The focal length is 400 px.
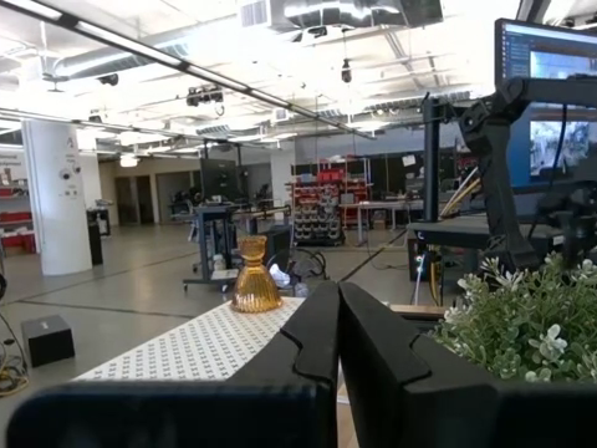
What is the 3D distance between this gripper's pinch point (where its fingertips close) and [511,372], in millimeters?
215

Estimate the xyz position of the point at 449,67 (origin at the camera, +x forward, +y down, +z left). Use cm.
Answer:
(506.6, -197.2, -190.8)

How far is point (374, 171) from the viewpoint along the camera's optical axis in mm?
4910

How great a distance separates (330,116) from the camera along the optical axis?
207.58 inches

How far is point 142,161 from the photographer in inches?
210.93

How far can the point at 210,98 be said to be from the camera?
5199mm

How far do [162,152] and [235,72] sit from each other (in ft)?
4.61

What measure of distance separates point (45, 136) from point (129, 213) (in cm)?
150.8

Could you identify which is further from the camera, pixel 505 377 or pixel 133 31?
pixel 133 31

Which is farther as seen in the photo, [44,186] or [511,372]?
[44,186]

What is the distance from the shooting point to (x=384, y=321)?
0.261 feet

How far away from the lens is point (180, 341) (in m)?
0.38

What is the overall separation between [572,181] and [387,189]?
440.3 centimetres

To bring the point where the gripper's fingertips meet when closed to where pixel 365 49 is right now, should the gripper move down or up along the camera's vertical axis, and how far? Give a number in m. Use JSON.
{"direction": "up", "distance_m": 2.031}

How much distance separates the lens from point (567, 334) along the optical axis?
27.0 centimetres

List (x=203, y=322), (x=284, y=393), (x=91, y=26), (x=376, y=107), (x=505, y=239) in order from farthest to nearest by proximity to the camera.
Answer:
(x=376, y=107) > (x=91, y=26) > (x=505, y=239) > (x=203, y=322) > (x=284, y=393)

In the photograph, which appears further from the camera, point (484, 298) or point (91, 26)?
point (91, 26)

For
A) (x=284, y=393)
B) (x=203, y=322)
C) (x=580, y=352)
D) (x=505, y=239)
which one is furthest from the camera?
(x=505, y=239)

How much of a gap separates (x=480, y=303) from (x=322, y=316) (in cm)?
25.2

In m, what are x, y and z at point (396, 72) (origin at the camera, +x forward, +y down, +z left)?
(5.075, -1.906, -1.231)

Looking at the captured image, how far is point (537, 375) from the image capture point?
25.2 cm

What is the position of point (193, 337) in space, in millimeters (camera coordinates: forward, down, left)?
(385, 109, 100)

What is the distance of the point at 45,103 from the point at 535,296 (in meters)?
5.86

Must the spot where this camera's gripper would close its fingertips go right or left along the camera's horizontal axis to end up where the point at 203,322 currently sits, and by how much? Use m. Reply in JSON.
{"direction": "left", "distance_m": 0.111}

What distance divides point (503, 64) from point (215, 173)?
4.38 meters

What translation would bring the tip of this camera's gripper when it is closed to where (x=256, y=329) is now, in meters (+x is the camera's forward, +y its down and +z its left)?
(0.282, 0.082, 0.051)

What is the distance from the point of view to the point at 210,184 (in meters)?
5.00
